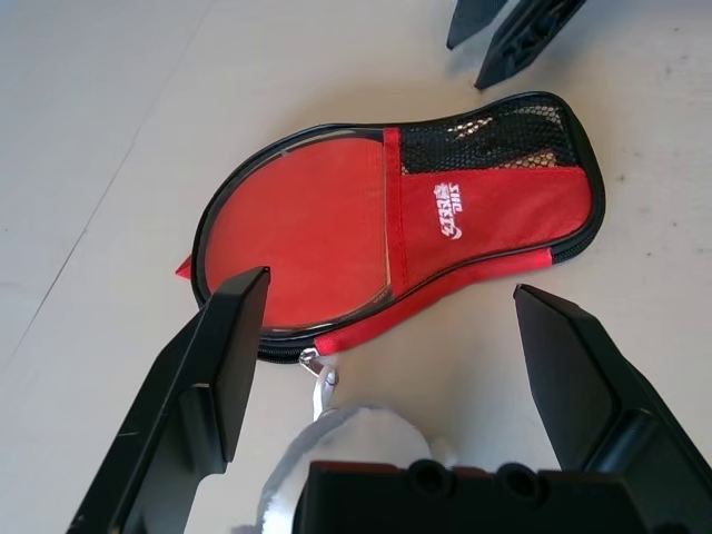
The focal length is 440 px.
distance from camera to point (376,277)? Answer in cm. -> 26.8 cm
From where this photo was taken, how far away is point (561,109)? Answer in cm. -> 26.7 cm
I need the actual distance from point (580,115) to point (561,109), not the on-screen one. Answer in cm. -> 3.4 cm
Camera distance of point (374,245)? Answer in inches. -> 10.9 in
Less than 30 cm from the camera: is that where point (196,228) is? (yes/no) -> No
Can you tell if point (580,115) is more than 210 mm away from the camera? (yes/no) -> Yes
